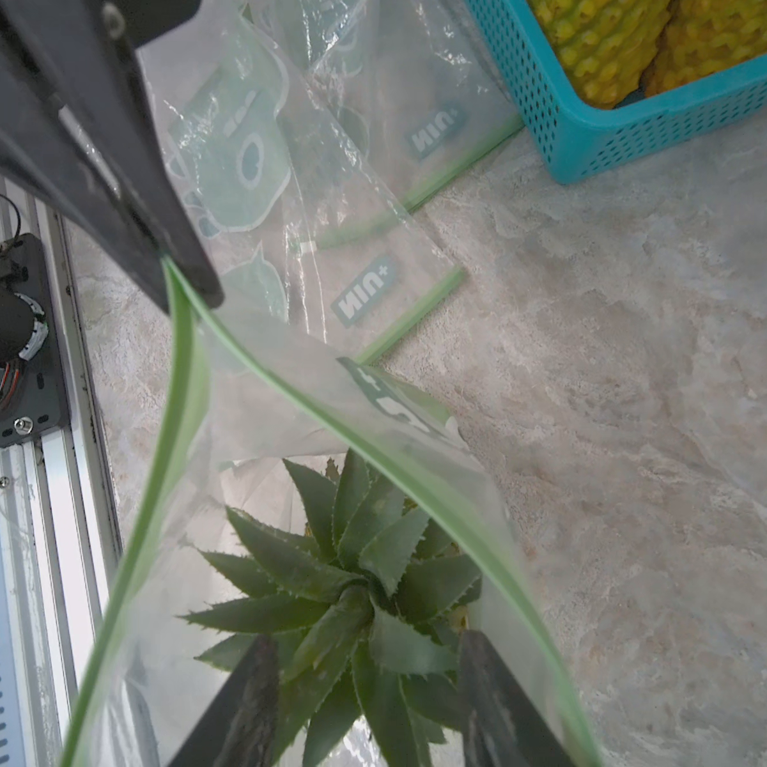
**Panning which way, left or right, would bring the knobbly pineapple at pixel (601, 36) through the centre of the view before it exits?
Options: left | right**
right

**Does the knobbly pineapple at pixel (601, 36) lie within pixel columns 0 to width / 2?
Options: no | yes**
no

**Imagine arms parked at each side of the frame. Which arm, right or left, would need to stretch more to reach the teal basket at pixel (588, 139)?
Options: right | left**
left

